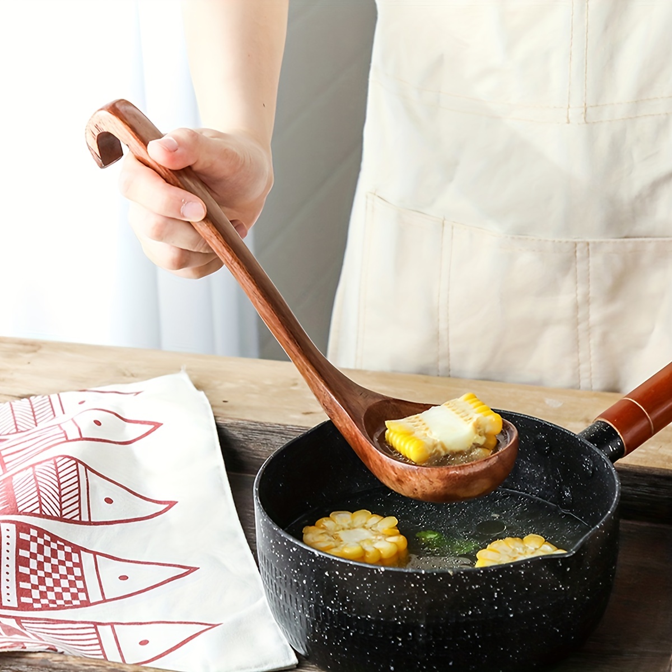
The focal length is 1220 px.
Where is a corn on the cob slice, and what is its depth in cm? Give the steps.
Position in the image: (446, 430)
Edges: (385, 439), (500, 422)
Size in pixels = √((500 - 385)² + (439 - 422)²) = 116 px
Real size ≈ 6.0 cm
Depth = focal length × real size / size in pixels = 1220 × 6.0 / 116 = 63.1 cm
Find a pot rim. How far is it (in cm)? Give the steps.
Position in the image: (439, 570)
Edges: (256, 514), (616, 514)
Size in pixels = 616 - 256 = 360 px
Real size ≈ 16.0 cm
Depth = focal length × real size / size in pixels = 1220 × 16.0 / 360 = 54.2 cm
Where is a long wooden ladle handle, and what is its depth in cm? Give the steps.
Position in the image: (225, 250)
Edges: (105, 107), (355, 403)
Size in pixels = √((355 - 105)² + (403 - 107)²) = 387 px
Real size ≈ 20.9 cm
Depth = focal length × real size / size in pixels = 1220 × 20.9 / 387 = 65.9 cm
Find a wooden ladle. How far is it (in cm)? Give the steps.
Position in the image: (298, 345)
Edges: (96, 113), (459, 497)
Size in pixels = √((459 - 96)² + (497 - 113)²) = 528 px
Real size ≈ 28.0 cm
Depth = focal length × real size / size in pixels = 1220 × 28.0 / 528 = 64.7 cm
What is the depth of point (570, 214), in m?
0.901
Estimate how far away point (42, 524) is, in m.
0.663
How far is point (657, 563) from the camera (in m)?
0.649
